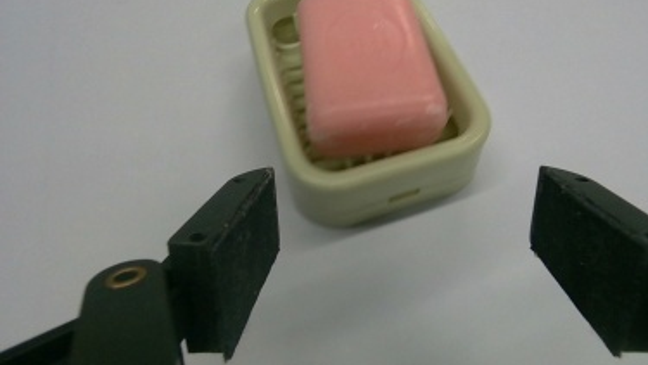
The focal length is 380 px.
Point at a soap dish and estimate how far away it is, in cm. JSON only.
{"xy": [349, 191], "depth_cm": 13.8}
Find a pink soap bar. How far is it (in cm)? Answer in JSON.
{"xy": [375, 96], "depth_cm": 13.8}
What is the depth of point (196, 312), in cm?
6.8
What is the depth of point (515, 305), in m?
0.14
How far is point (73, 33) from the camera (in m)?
0.22
